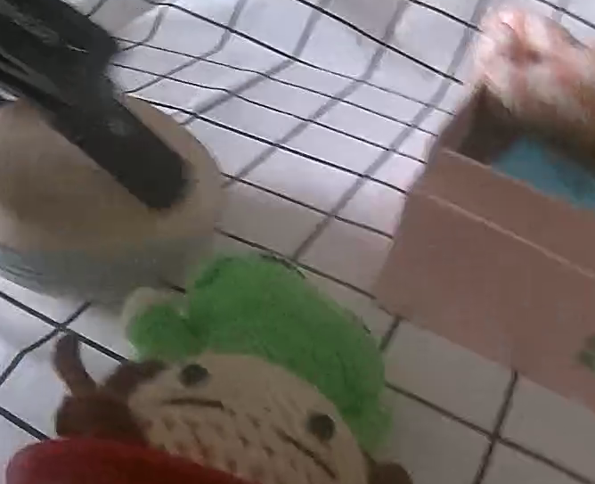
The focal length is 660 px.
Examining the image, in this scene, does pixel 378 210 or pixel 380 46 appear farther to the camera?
pixel 380 46

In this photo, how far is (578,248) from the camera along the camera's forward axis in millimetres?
200

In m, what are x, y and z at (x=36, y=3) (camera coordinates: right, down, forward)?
(-0.062, -0.062, 0.150)

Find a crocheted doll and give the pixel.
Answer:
(229, 460)

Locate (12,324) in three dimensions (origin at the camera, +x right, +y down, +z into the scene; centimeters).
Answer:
(-10.7, 2.8, 23.5)

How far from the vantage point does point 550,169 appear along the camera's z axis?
0.27 metres

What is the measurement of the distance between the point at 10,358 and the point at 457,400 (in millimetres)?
161

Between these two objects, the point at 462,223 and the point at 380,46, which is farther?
the point at 380,46

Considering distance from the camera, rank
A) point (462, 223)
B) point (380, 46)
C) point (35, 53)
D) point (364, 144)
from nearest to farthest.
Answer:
point (35, 53) < point (462, 223) < point (364, 144) < point (380, 46)

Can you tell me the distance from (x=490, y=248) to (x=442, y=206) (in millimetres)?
20

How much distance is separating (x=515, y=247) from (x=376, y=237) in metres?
0.10

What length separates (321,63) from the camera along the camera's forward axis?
0.43m

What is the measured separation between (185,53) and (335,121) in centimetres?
12.3

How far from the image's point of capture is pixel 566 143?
0.886ft

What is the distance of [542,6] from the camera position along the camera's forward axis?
0.39 m

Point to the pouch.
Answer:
[85, 212]

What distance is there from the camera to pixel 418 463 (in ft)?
0.68

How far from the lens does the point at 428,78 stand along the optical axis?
42.6 cm

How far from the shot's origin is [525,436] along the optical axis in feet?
0.72
